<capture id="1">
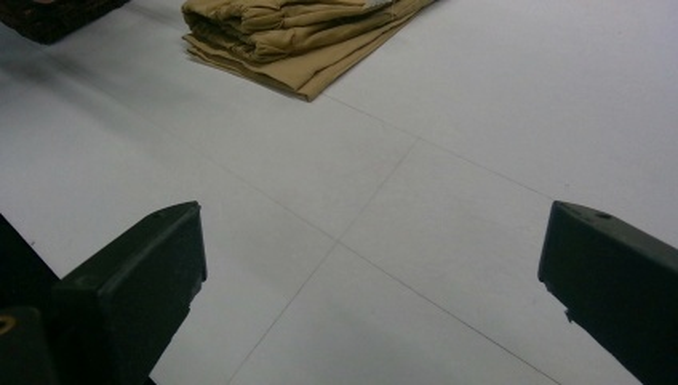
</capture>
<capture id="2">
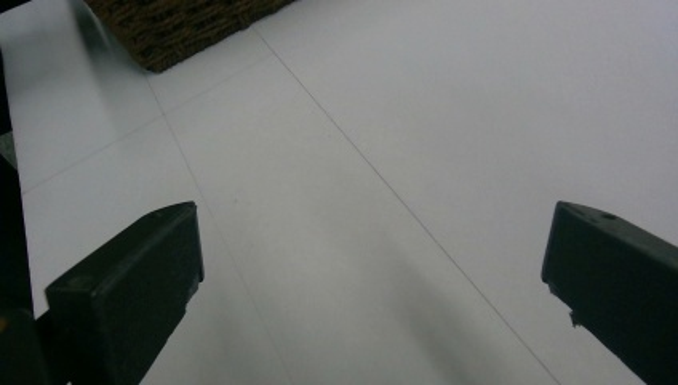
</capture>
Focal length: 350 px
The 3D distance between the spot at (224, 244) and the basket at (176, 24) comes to 0.172 m.
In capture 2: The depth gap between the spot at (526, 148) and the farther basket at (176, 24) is 0.063 m.
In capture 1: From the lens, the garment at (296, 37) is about 0.274 m away.
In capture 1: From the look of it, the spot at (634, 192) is 0.203 m from the camera.
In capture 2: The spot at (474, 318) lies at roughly 0.153 m from the camera.
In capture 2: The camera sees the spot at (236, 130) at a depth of 0.229 m.
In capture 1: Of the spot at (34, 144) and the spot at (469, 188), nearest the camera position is the spot at (469, 188).
